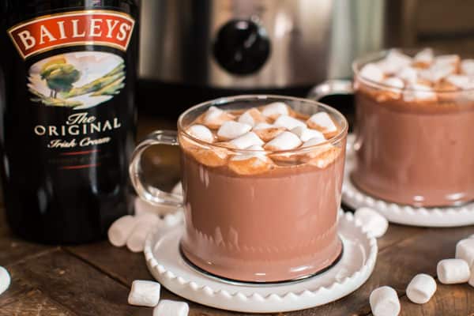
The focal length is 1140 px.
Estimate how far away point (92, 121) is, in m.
0.630
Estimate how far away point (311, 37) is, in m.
0.788
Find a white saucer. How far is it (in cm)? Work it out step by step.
Position in the image: (263, 293)
Edges: (154, 276), (370, 272)
Span in the image = sqrt((370 - 154)**2 + (276 - 272)**2) = 216 px
True span ~ 11.5 cm
Distance from the camera = focal length * true span / span in the image = 1140 * 11.5 / 216 = 60.7 cm
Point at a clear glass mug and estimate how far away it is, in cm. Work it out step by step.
Position in the image: (254, 199)
Edges: (133, 161), (336, 226)
Span in the image = sqrt((336 - 133)**2 + (226 - 161)**2) = 213 px
True span ~ 11.3 cm
Distance from the camera = focal length * true span / span in the image = 1140 * 11.3 / 213 = 60.5 cm
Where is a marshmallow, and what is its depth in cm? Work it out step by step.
Position in the image: (141, 231)
Edges: (130, 250), (151, 214)
Span in the image = sqrt((151 - 130)**2 + (250 - 214)**2) = 42 px
True span ~ 2.4 cm
Distance from the camera = focal length * true span / span in the image = 1140 * 2.4 / 42 = 65.1 cm
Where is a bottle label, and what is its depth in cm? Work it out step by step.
Position in the image: (78, 84)
Edges: (70, 13), (86, 167)
Span in the image = sqrt((86 - 70)**2 + (167 - 13)**2) = 155 px
True span ~ 8.5 cm
Distance from the camera = focal length * true span / span in the image = 1140 * 8.5 / 155 = 62.5 cm
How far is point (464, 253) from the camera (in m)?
0.625
